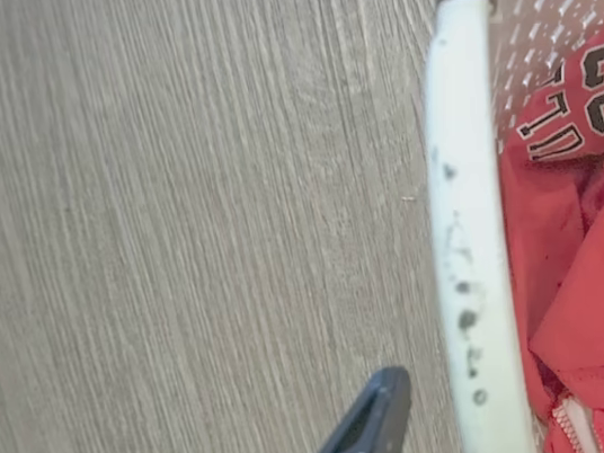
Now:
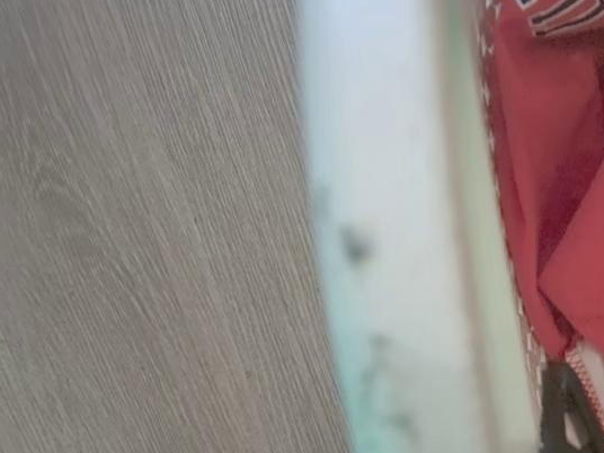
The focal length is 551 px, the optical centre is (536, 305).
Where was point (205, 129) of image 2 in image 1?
[138, 418]
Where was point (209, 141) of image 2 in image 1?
[141, 436]
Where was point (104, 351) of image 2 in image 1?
out of view
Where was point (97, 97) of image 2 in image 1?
out of view
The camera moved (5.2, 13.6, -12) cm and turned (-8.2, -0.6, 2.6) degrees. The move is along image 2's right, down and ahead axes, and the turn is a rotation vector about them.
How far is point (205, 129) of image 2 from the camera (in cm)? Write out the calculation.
Same point in image 1: (138, 418)
Lens distortion: too large to triangulate
Depth by eye ≈ 35.0 cm
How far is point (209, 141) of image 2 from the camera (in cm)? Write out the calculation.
Same point in image 1: (141, 436)
Lens distortion: too large to triangulate
Depth by eye ≈ 35.2 cm
